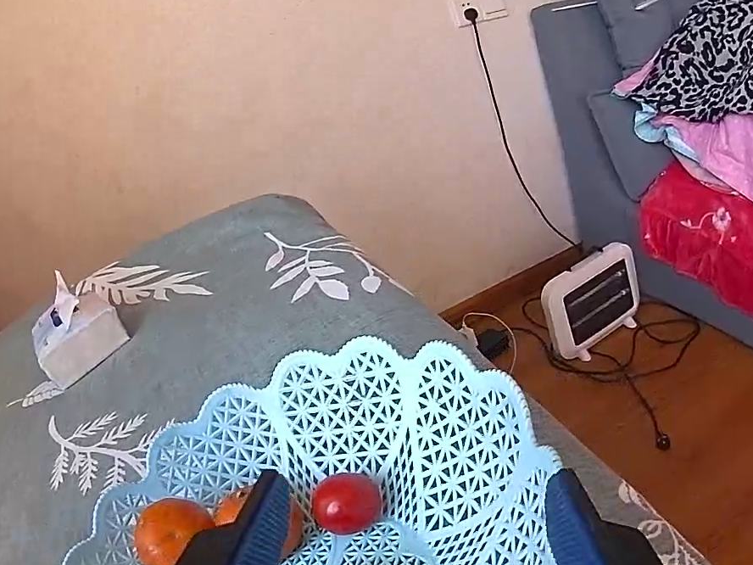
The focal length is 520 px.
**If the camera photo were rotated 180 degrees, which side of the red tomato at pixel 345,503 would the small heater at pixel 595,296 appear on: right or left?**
left

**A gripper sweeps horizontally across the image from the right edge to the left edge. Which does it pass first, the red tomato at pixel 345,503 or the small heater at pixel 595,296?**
the small heater

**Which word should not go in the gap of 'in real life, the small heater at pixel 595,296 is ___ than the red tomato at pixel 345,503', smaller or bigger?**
smaller

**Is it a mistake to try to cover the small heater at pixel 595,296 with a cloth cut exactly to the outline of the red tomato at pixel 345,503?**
yes

